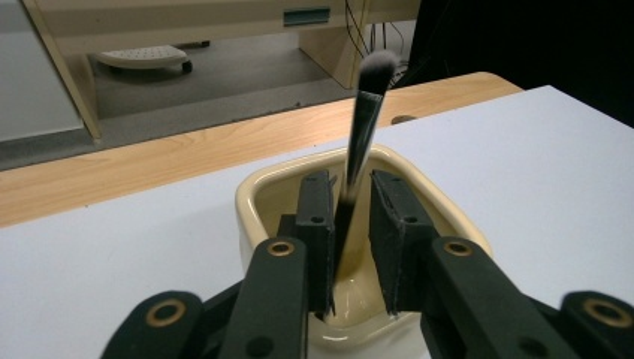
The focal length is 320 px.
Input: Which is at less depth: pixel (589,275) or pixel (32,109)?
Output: pixel (589,275)
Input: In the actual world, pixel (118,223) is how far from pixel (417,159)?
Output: around 26.9 cm
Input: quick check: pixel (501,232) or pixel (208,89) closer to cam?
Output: pixel (501,232)
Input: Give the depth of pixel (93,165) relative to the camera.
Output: around 30.8 cm
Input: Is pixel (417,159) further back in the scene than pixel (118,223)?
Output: yes
